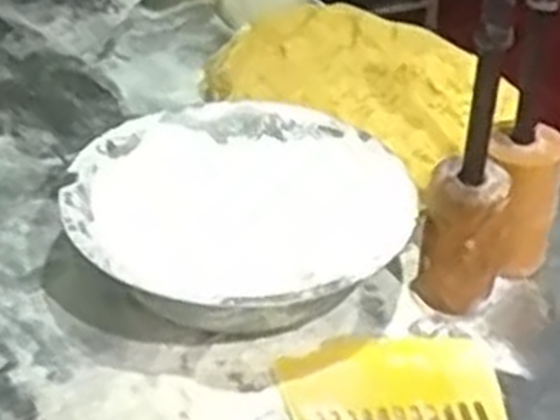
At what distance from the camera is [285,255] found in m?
0.986

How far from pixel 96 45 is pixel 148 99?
0.121 metres

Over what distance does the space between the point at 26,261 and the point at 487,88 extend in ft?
1.334

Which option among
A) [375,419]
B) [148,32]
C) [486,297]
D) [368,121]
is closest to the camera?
[375,419]

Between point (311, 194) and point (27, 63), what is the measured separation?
1.396 ft

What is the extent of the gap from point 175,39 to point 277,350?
55.8 cm

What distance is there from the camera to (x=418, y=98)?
3.453 ft

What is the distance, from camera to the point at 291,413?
2.589 feet

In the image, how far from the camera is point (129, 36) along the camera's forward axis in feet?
4.181

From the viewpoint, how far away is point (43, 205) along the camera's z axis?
0.996 m

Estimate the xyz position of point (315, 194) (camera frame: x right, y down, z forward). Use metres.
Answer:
(0.032, -0.014, 0.983)

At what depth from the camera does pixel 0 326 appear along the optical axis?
86.0cm

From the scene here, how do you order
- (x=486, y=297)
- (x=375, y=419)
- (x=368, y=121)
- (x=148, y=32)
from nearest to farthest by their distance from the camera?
(x=375, y=419), (x=486, y=297), (x=368, y=121), (x=148, y=32)

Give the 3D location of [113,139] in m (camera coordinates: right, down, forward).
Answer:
(-0.143, -0.061, 0.943)

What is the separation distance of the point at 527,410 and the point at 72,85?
0.631m

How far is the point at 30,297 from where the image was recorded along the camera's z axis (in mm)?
885

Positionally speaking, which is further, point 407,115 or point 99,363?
point 407,115

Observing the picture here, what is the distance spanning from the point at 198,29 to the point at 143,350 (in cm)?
56.7

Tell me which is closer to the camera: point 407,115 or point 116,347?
point 116,347

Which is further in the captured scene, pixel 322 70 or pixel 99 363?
pixel 322 70

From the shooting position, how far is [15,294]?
88.8 centimetres

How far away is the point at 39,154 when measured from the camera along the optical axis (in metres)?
1.063

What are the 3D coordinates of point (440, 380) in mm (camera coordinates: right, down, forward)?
(118, 125, 816)
